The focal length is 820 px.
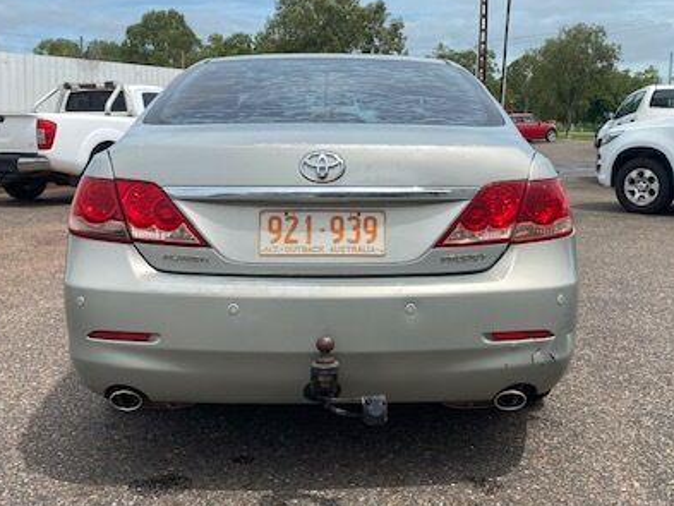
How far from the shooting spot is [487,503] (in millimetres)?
2707

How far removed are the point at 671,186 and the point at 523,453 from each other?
8199mm

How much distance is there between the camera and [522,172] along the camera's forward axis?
8.59 ft

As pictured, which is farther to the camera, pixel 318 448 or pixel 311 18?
pixel 311 18

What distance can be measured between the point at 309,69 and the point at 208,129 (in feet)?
2.87

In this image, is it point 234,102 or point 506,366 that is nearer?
point 506,366

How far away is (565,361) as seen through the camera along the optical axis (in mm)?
2683

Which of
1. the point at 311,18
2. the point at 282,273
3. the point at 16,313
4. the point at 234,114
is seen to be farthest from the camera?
the point at 311,18

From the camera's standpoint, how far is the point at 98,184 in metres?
2.66

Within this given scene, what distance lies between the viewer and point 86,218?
2666 mm

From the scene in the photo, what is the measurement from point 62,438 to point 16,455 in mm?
196

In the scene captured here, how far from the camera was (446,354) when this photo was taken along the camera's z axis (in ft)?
8.32

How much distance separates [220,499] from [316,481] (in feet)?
1.10

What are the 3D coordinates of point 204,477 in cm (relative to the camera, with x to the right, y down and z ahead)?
(-46, 78, 290)

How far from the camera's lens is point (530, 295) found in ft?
8.43

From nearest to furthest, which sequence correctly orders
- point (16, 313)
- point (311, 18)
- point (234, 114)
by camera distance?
point (234, 114) < point (16, 313) < point (311, 18)

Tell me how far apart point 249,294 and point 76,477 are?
3.28 ft

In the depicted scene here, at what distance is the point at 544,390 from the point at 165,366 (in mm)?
1238

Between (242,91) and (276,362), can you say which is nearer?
(276,362)

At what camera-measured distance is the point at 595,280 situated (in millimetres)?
6304

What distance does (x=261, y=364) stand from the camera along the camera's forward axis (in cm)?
255

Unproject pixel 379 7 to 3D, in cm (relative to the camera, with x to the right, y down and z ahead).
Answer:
(318, -1820, 6021)

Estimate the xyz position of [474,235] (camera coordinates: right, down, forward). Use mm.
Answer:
(430, -54, 2555)
